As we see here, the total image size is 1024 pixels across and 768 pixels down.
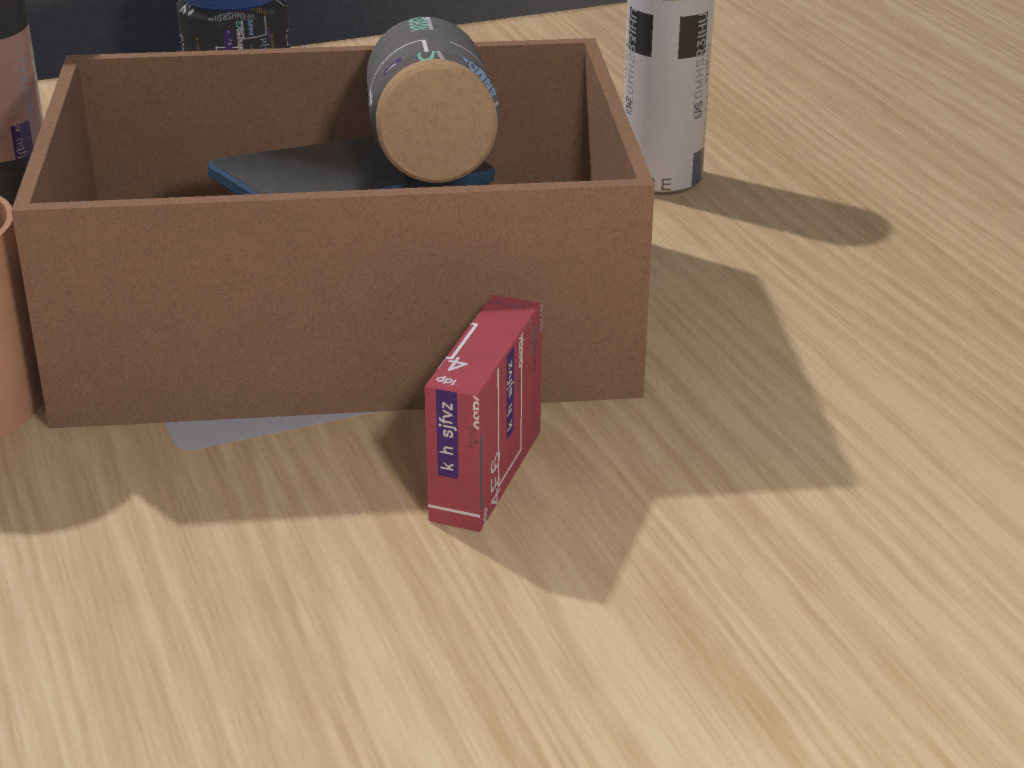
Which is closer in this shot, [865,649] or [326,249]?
[865,649]

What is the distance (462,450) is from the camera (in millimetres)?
737

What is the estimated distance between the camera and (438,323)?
82.1 cm

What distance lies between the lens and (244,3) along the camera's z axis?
1092 mm

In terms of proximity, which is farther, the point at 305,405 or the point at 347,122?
the point at 347,122

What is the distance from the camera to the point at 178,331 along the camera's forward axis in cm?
80.9

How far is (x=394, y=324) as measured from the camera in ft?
2.686

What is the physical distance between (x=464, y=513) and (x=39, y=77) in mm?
786

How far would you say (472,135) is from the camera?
0.832 metres

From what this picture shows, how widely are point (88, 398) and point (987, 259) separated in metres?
0.525

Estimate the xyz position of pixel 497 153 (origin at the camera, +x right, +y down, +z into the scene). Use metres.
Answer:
(-0.009, -0.136, 0.986)

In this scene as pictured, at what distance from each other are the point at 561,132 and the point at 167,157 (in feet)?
0.756

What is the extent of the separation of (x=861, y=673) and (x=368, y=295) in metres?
0.296

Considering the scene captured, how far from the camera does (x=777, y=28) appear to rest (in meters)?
1.325

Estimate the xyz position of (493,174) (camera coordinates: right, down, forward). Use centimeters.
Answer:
(-1.0, -11.4, 90.8)

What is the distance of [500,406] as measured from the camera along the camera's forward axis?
2.472 feet

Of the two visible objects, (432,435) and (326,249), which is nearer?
(432,435)
